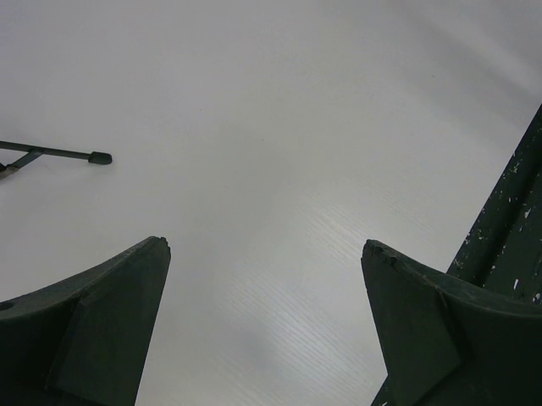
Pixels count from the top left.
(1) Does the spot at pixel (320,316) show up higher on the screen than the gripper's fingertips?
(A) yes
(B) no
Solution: (B)
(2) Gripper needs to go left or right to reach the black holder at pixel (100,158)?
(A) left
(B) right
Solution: (A)
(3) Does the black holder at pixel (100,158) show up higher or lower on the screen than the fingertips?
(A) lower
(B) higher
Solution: (B)
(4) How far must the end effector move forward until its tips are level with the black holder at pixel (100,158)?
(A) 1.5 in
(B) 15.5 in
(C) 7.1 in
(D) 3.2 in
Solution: (C)
